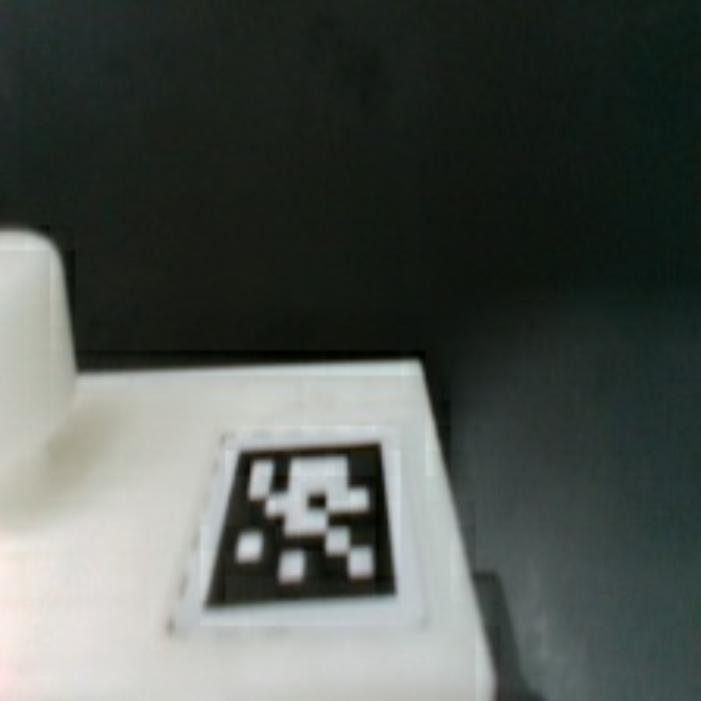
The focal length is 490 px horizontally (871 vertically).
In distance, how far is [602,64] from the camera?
8.7 centimetres

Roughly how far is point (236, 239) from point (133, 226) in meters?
0.020

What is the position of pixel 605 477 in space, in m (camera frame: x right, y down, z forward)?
(0.049, 0.015, 0.097)

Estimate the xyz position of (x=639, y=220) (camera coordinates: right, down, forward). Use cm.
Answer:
(5.2, -1.3, 9.1)

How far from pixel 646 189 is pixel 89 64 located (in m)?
0.102

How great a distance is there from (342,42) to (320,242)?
0.021 meters

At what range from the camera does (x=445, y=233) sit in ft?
0.301

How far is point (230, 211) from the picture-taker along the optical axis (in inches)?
3.62

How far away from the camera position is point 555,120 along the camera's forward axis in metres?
0.088

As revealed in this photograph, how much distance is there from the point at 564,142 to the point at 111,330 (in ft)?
0.289

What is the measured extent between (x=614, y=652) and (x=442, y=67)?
76mm

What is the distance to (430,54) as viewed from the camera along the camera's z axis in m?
0.087

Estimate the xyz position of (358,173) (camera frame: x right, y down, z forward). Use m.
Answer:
(0.000, -0.018, 0.090)

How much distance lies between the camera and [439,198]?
91 mm

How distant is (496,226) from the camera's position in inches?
3.60

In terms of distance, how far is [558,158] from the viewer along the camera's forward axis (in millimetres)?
89

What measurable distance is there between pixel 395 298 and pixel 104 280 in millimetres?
56

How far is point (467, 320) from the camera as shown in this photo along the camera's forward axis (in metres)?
0.094
